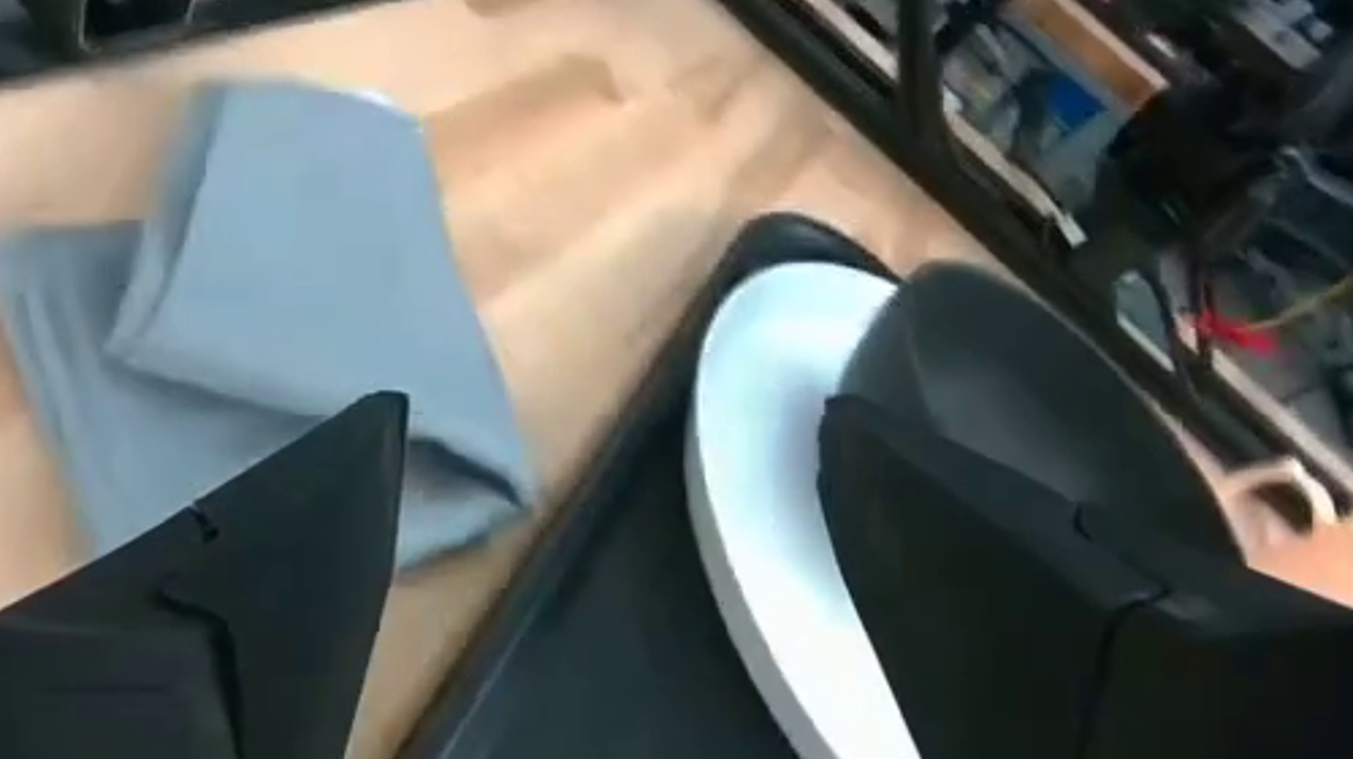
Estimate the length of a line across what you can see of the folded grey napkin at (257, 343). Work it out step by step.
Real span ≈ 11.4 cm
Edge pixels: (40, 416), (460, 277)
Span in the image = √((460 − 40)² + (416 − 277)²) = 442 px
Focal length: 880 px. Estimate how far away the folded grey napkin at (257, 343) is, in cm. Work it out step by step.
Depth = focal length × real span ÷ span in the image = 880 × 11.4 ÷ 442 = 22.7 cm
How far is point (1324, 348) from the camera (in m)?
3.23
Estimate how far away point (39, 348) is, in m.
0.21
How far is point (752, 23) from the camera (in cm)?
59.4
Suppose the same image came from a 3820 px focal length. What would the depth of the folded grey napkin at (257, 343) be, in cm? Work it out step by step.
Depth = focal length × real span ÷ span in the image = 3820 × 11.4 ÷ 442 = 98.5 cm
